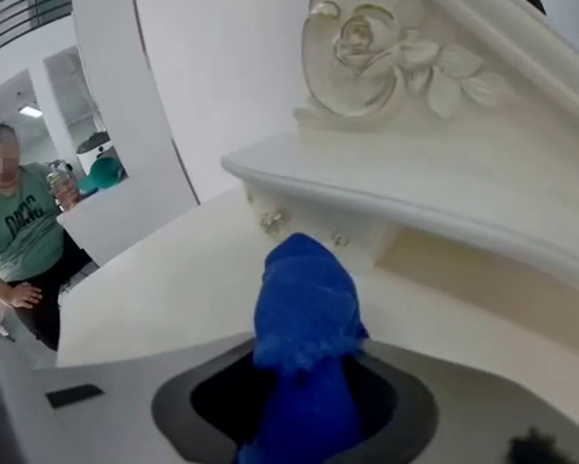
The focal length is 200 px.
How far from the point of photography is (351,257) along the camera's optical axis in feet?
0.540

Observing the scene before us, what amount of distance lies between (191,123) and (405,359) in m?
0.797

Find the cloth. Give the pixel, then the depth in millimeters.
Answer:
(300,305), 86 millimeters

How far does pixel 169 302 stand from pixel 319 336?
0.578 ft

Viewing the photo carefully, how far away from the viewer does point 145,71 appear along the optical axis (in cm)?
62.4

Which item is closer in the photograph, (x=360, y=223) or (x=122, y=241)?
(x=360, y=223)

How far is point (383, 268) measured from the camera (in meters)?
0.174

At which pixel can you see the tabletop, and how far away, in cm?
(164, 291), 20.0 cm

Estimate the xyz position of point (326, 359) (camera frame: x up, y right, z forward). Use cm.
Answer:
(-5.2, 1.5, 7.4)

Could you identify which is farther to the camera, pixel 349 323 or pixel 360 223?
pixel 360 223

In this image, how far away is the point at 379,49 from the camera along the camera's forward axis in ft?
0.436

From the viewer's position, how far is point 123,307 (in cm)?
18.8

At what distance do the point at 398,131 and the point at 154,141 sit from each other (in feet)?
3.217

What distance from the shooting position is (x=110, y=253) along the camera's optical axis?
79.9 centimetres

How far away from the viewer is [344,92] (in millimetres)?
193

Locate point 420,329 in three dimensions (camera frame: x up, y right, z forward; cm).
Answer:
(-7.2, 9.5, 12.5)

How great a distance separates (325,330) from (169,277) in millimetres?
204

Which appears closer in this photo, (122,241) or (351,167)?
(351,167)

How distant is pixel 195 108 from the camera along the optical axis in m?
0.546
